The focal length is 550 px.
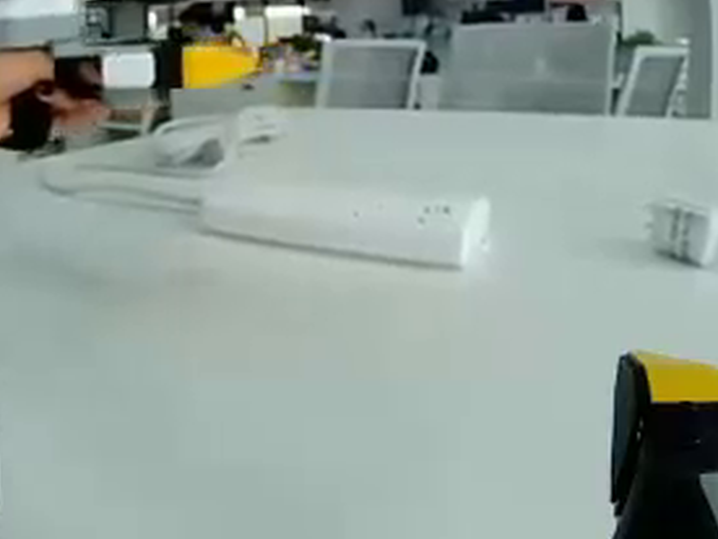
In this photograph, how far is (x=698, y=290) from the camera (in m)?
0.29

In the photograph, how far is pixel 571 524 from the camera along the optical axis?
15.1 cm

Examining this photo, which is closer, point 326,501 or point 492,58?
point 326,501

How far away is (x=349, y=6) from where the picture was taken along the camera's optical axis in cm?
444.1

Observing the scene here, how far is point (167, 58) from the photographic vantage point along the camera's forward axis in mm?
313

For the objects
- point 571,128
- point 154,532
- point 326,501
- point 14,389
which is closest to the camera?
point 154,532

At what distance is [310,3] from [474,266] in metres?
4.55

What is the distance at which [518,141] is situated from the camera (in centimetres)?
76.2

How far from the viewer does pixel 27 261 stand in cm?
34.0

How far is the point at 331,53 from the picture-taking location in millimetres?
1868

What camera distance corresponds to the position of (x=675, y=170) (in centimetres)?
56.1

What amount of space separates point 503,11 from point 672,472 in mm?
4858

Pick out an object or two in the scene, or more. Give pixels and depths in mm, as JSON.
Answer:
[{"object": "power strip", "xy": [347, 222], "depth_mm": 366}, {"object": "charger", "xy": [693, 230], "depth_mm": 309}]

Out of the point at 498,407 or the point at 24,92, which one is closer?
the point at 498,407

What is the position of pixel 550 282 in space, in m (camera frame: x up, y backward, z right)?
(-0.012, -0.320, 0.115)

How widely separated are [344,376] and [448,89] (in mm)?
1244

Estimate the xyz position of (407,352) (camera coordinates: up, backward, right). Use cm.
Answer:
(-4.0, -25.7, 2.3)

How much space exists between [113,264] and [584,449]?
30.3cm
